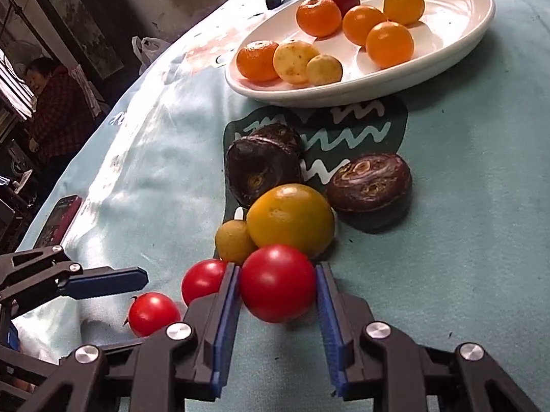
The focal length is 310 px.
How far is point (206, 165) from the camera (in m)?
0.25
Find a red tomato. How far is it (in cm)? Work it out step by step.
Pixel: (279, 282)
Edges: (240, 283), (315, 283)
Size in the image = 315 - 240 = 75 px
True size ≈ 2.8 cm
Distance = focal length · true size / size in the image = 310 · 2.8 / 75 = 11.6 cm
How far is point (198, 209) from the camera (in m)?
0.22
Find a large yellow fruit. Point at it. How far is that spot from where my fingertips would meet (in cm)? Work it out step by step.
Where the fingertips would meet: at (282, 279), depth ≈ 12.9 cm
Large yellow fruit: at (293, 215), depth ≈ 13.6 cm
Forward = object depth - fingertip depth = 13.6 - 12.9 = 0.7 cm
Right of the fingertips ≈ 0.5 cm
Down from the fingertips ≈ -2.7 cm
Total distance = √(forward² + right² + down²) = √(0.7² + 0.5² + (-2.7)²) = 2.8 cm
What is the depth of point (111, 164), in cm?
36.5
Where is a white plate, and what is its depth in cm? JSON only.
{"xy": [460, 8], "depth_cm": 21.7}
